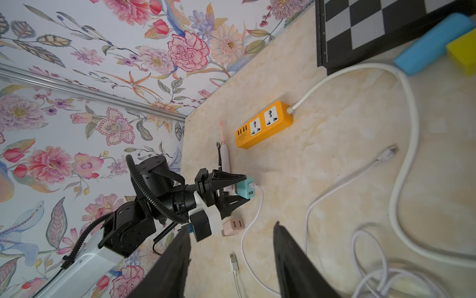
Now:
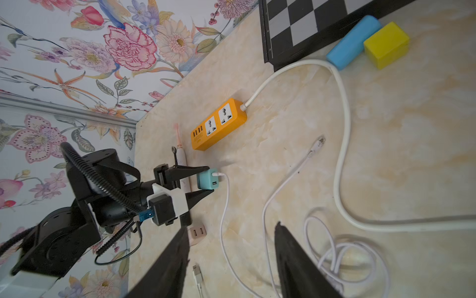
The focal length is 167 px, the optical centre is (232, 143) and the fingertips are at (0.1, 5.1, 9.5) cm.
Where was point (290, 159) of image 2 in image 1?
[338, 168]
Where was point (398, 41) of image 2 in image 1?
out of view
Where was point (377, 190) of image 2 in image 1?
[447, 216]
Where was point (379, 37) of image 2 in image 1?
[469, 40]
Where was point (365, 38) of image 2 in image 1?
[448, 40]
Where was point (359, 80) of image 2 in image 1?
[434, 89]
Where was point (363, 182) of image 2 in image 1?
[429, 204]
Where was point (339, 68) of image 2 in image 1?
[408, 73]
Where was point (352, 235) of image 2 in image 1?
[410, 262]
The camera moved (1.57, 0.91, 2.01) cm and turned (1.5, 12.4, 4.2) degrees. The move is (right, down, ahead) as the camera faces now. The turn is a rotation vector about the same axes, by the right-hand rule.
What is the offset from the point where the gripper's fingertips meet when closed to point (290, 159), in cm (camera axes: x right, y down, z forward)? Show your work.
Match in image 1: (338, 168)
Lens distortion: small
Corrected for the turn = (338, 168) rotated by (-1.5, -12.4, -4.2) degrees = (295, 164)
Parallax in x = 295 − 290 = 5 px, too small to triangulate
Depth by eye ≈ 27.8 cm
Right of the camera = (x − centre x) × depth / focal length = (290 − 232) × 27.8 / 167 = 9.7 cm
Down from the camera = (y − centre y) × depth / focal length = (159 − 143) × 27.8 / 167 = 2.7 cm
From the fingertips = (right, down, depth) − fingertips = (9.7, 2.7, 27.8) − (0.1, 5.1, 9.5) = (9.6, -2.4, 18.3) cm
Between the fingers? no
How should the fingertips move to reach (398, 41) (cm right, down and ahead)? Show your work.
Match in image 1: out of view, so can't triangulate
Depth by eye ≈ 18.3 cm
Right of the camera ≈ 18.3 cm
Down from the camera ≈ -10.4 cm
From the fingertips = (right, down, depth) − fingertips = (18.3, -10.4, 18.3) − (0.1, 5.1, 9.5) = (18.2, -15.5, 8.8) cm
Between the fingers? no
